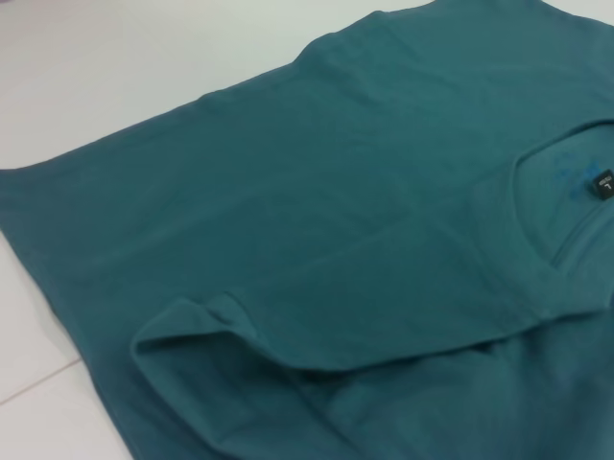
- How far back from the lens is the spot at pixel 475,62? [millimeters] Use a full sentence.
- The estimated depth of the spot at pixel 475,62 from the camera is 502 millimeters.
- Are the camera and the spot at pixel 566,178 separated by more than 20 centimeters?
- Yes.
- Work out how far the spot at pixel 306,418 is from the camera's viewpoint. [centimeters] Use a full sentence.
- Measured from the camera, the spot at pixel 306,418 is 25.7 centimeters away.
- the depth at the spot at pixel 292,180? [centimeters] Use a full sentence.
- The spot at pixel 292,180 has a depth from the camera of 39.3 centimeters.
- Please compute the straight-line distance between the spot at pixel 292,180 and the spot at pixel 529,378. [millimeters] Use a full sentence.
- The direct distance between the spot at pixel 292,180 and the spot at pixel 529,378 works out to 196 millimeters.
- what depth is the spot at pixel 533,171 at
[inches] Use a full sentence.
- Measured from the camera, the spot at pixel 533,171 is 15.0 inches away.
